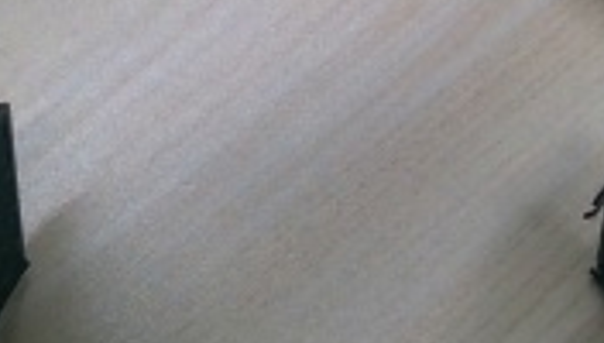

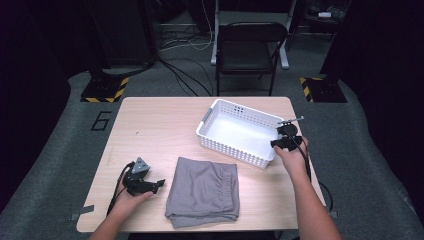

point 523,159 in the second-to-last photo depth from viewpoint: 11.3 centimeters
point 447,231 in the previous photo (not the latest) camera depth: 10.8 centimeters
